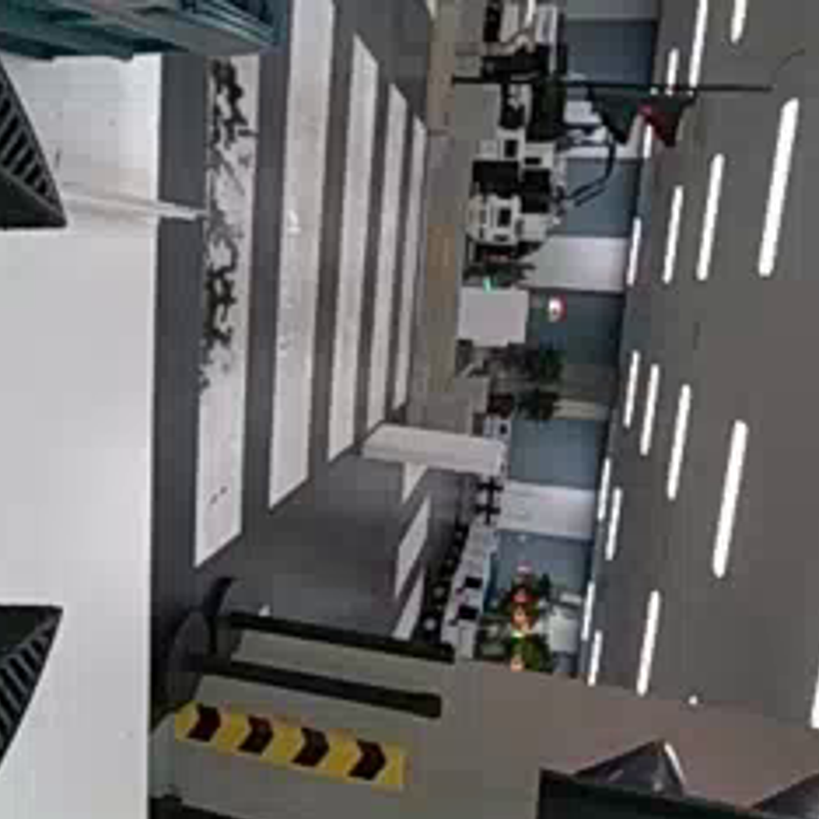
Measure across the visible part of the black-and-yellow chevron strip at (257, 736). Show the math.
Actual size ~ 77.5 cm
Opposite edges: (176, 718), (404, 771)
Apparent size = sqrt((404 - 176)**2 + (771 - 718)**2) = 234 px
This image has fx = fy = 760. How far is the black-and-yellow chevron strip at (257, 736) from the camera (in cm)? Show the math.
Depth = focal length * actual size / apparent size = 760 * 77.5 / 234 = 251.7 cm
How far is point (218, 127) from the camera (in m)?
2.429
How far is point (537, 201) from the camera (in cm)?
929.2
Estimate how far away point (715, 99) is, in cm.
816.9
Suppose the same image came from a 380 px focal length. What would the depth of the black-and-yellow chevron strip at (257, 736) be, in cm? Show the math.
Depth = focal length * actual size / apparent size = 380 * 77.5 / 234 = 125.9 cm
